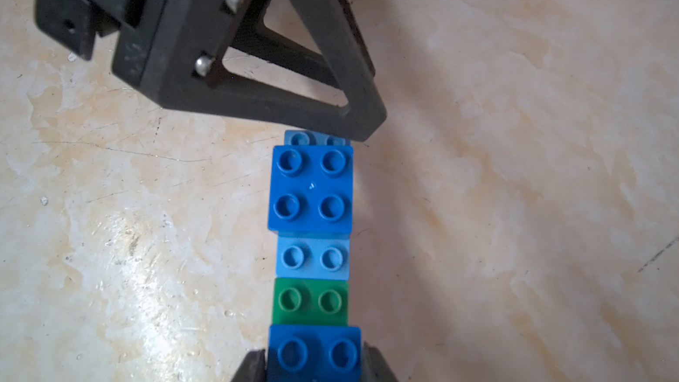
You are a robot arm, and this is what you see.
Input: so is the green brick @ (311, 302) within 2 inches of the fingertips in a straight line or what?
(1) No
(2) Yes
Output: (2)
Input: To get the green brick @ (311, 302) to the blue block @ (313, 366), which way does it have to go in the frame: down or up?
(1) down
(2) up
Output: (1)
